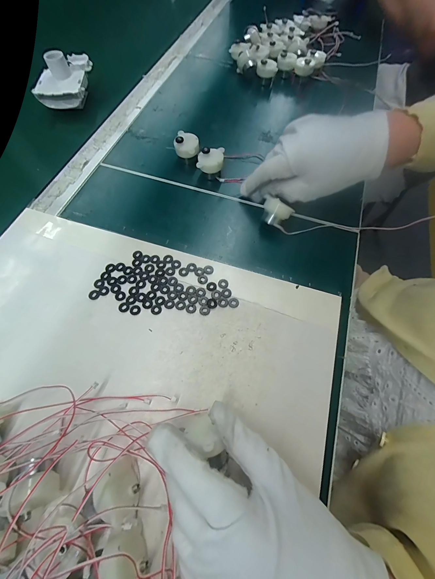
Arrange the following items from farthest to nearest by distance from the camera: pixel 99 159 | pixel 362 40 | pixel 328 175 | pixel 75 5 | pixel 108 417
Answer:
pixel 75 5 → pixel 362 40 → pixel 99 159 → pixel 328 175 → pixel 108 417

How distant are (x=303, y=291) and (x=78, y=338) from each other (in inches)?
9.04

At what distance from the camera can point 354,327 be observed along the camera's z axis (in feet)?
1.051

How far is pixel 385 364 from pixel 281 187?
0.217 meters

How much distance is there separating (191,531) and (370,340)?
0.243 meters

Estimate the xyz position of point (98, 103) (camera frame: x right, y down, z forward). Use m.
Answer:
(-0.487, -0.760, 1.004)

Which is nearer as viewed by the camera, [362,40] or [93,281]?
[93,281]

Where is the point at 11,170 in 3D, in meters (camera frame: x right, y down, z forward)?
(-0.611, -0.354, 0.730)

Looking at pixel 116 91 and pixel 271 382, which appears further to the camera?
pixel 116 91

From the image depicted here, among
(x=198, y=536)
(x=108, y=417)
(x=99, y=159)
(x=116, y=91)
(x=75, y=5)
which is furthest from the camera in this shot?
(x=116, y=91)

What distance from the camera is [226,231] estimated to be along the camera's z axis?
291mm

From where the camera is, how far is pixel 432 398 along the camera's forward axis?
19.2cm

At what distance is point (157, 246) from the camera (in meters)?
0.280

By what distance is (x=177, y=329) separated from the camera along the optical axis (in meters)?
0.240

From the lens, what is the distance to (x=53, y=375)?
215mm

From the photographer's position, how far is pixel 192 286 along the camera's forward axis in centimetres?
25.9

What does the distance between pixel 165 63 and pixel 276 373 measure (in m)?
0.547

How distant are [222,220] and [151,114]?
233 millimetres

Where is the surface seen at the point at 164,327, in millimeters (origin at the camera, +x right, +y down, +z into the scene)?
(-52, 37, 240)

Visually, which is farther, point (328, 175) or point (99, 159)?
point (99, 159)

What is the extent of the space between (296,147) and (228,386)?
0.240m

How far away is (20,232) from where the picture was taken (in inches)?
10.99

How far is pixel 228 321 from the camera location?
244 mm
